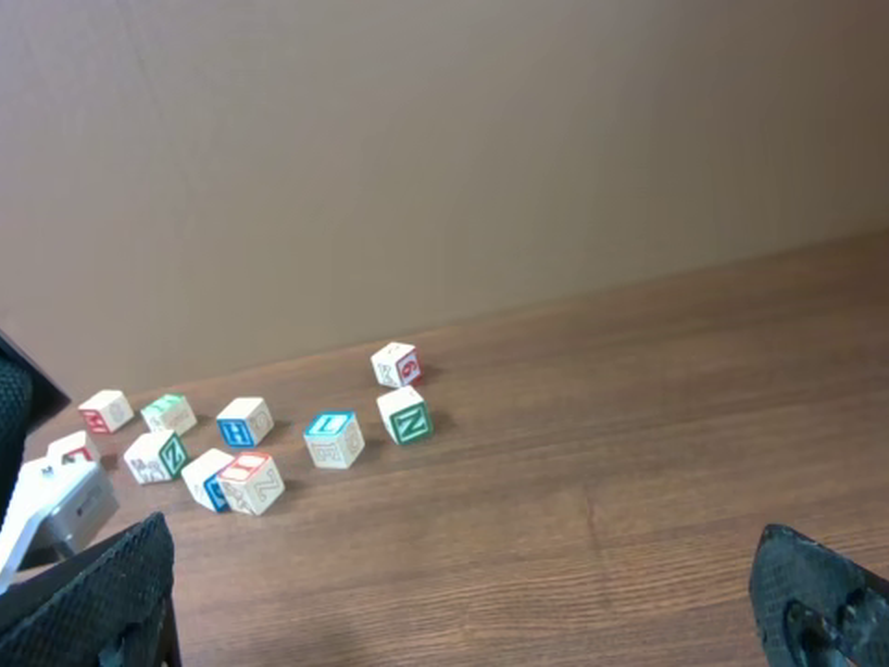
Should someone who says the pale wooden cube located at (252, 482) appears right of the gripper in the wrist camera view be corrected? yes
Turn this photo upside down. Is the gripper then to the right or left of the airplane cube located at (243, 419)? left
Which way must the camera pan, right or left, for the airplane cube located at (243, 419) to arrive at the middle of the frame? left
